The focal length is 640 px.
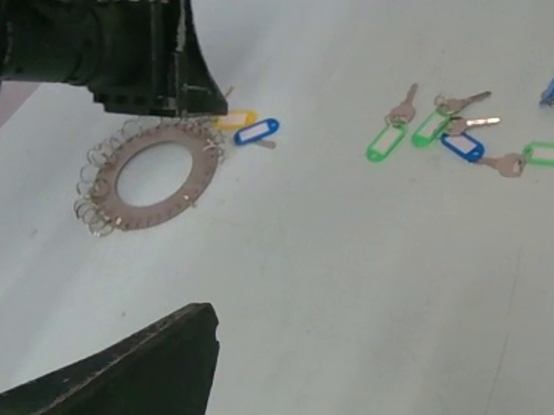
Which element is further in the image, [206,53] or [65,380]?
[206,53]

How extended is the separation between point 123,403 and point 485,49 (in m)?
0.607

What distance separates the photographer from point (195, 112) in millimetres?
556

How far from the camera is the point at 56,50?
456 millimetres

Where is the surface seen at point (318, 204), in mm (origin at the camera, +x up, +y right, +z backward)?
(2, 40, -590)

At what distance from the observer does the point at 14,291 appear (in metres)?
0.669

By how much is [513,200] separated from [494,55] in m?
0.184

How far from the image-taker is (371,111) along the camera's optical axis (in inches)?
25.06

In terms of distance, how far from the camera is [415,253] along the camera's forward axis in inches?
20.48

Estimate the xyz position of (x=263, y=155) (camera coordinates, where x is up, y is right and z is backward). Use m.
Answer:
(0.051, -0.010, -0.654)

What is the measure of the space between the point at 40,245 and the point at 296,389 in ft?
1.108

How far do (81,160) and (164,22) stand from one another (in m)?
0.291

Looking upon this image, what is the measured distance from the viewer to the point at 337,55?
70.7cm

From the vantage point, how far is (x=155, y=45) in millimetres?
504

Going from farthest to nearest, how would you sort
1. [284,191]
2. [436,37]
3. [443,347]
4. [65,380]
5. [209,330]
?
[436,37] > [284,191] > [443,347] > [209,330] > [65,380]

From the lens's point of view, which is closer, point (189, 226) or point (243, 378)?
point (243, 378)

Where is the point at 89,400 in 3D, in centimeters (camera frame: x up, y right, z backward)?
(-2.7, -2.6, -9.4)

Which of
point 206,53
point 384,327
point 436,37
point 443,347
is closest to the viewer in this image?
point 443,347

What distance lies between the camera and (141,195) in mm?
685

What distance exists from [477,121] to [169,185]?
1.033 feet

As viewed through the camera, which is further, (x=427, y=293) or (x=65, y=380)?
(x=427, y=293)

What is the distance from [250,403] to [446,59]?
38.9 cm

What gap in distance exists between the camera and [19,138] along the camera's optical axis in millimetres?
824
